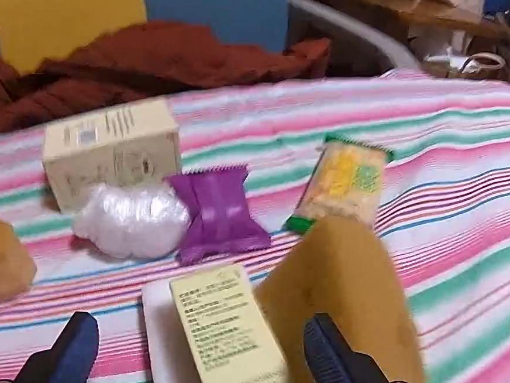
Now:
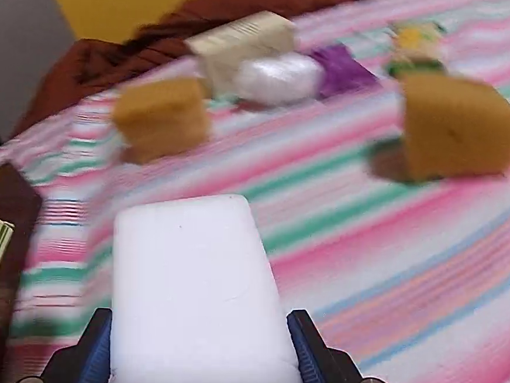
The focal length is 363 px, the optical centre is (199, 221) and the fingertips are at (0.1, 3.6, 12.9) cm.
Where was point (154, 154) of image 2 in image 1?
out of view
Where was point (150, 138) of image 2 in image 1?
out of view
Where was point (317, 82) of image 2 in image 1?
[174, 238]
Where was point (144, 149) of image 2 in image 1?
out of view
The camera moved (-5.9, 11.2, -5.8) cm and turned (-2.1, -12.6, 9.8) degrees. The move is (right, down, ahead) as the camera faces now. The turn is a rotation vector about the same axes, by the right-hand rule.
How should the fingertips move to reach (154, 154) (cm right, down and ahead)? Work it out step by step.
In image 1: out of view, so can't triangulate
Depth ≈ 28.1 cm
Right of the camera = (x - centre x) × depth / focal length = (154 - 199) × 28.1 / 363 = -3.5 cm
Down from the camera = (y - centre y) × depth / focal length = (154 - 221) × 28.1 / 363 = -5.2 cm
From the fingertips = (right, down, depth) - fingertips = (-3.5, -5.2, 28.1) - (0.1, 3.6, 12.9) = (-3.6, -8.8, 15.2) cm
Between the fingers? no
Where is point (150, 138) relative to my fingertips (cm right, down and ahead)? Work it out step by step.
In image 1: out of view, so can't triangulate
Depth ≈ 26.9 cm
Right of the camera ≈ -3.7 cm
Down from the camera ≈ -6.3 cm
From the fingertips = (right, down, depth) - fingertips = (-3.7, -6.3, 26.9) - (0.1, 3.6, 12.9) = (-3.8, -9.9, 14.0) cm
Between the fingers? no
